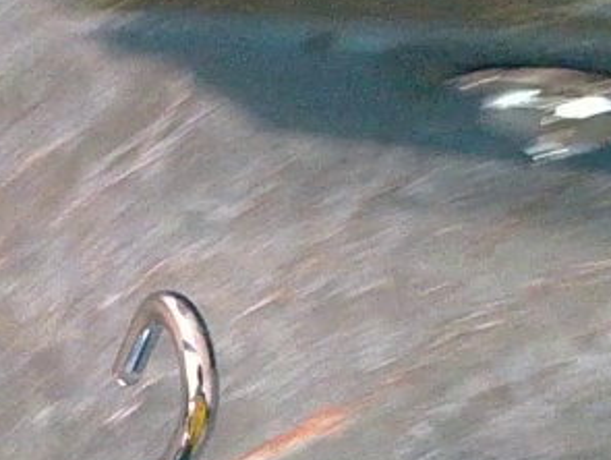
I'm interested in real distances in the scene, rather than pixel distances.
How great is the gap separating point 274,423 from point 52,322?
0.07 metres

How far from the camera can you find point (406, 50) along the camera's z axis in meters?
0.12

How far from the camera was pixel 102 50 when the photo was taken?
0.23 metres

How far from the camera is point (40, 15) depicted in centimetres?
24.3

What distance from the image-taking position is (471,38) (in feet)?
0.37

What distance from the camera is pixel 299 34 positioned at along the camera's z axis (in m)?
0.12

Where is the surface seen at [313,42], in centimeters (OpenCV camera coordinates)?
(0.1, -2.7, 12.4)

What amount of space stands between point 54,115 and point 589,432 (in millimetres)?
164

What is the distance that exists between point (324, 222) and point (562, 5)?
0.10 m

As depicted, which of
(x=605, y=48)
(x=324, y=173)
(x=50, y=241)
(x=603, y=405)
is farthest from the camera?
(x=50, y=241)

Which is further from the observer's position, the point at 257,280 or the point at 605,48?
the point at 257,280

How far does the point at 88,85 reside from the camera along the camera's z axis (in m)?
0.23

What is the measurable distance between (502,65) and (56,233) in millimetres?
150

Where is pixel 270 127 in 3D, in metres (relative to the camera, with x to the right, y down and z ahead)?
(-0.009, -0.025, 0.206)

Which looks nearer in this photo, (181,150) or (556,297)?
(556,297)

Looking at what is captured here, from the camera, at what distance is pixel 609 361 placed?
16.9cm

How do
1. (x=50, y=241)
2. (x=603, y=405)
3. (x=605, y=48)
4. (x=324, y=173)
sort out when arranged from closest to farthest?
(x=605, y=48) → (x=603, y=405) → (x=324, y=173) → (x=50, y=241)

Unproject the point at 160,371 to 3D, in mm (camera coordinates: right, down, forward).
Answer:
(-38, 37, 207)

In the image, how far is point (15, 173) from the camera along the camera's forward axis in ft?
0.78

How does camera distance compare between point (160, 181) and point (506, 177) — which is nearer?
point (506, 177)

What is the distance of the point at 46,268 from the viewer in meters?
0.23
